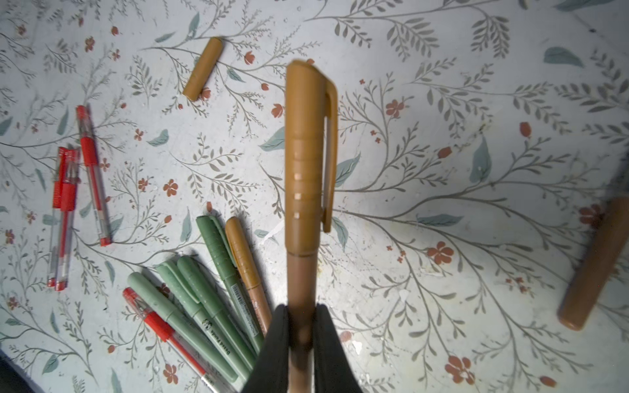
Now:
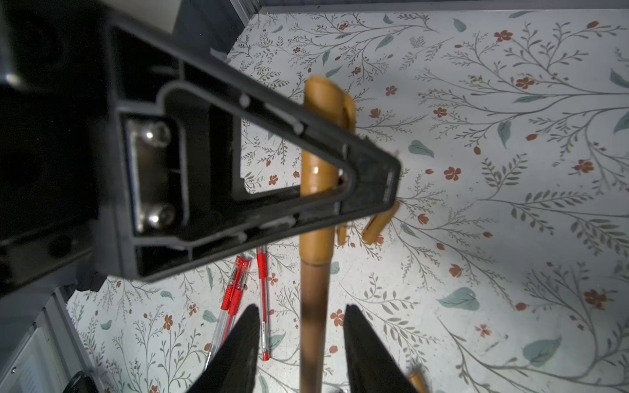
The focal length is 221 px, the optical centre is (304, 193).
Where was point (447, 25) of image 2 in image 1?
out of view
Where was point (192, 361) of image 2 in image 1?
[41, 265]
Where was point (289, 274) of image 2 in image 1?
[121, 155]
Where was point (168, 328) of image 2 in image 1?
[11, 242]
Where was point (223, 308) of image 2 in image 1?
[55, 206]
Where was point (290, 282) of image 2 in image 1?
[122, 163]
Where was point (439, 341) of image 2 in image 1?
[259, 185]
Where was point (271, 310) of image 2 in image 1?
[107, 198]
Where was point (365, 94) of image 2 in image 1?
out of view
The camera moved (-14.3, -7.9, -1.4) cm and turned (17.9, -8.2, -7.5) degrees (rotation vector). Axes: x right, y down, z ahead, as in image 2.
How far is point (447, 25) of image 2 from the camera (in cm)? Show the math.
Same point in image 1: out of view, so can't triangulate
Depth: about 32.6 cm
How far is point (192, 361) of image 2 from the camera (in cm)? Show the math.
Same point in image 1: (41, 265)
Lens distortion: small, but non-square pixels can throw off triangulation
Depth: about 28.9 cm
